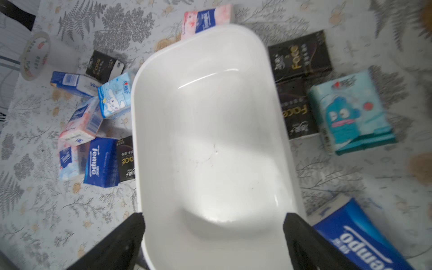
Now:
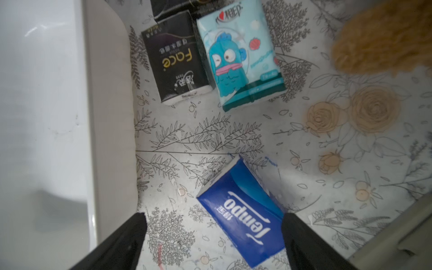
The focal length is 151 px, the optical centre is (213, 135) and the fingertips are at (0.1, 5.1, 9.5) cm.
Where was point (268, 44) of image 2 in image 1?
[380, 107]
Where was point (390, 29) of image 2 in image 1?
out of view
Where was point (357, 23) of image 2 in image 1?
out of view
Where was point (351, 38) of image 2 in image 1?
out of view
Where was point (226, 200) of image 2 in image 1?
[342, 234]
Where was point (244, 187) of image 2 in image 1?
[361, 225]
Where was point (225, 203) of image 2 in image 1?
[341, 237]
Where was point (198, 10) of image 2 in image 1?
[307, 77]
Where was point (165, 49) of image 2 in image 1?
[283, 104]
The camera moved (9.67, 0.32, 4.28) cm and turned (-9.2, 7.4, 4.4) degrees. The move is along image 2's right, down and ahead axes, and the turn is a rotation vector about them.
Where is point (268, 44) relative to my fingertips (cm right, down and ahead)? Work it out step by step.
In image 1: (380, 107)
Lens distortion: small
With the camera's turn undone = (380, 107) rotated by (9.2, -7.4, -4.4) degrees = (345, 75)
Shift in x = 345 - 268 = 77 px
Pixels from centre = 345 - 213 = 132 px
Depth = (focal length * move right - pixels from centre * move ahead) / shift = (151 * 9.67 - 132 * 4.28) / 77 = (1460.17 - 564.96) / 77 = 895.21 / 77 = 11.6 cm
Right of the camera ~ 4.2 cm
Down from the camera ~ -6.5 cm
From the fingertips = (right, down, depth) - fingertips = (4.2, -6.5, 11.6) - (0.1, 5.1, 9.5) = (4.1, -11.6, 2.1) cm
Would the fingertips close on that exact spot? no
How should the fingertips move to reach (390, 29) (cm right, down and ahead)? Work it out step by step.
In image 1: out of view, so can't triangulate
Estimated depth ~ 9.6 cm
Right of the camera ~ 11.2 cm
Down from the camera ~ -6.3 cm
From the fingertips = (right, down, depth) - fingertips = (11.2, -6.3, 9.6) - (0.1, 5.1, 9.5) = (11.1, -11.4, 0.1) cm
Would the fingertips close on that exact spot? no
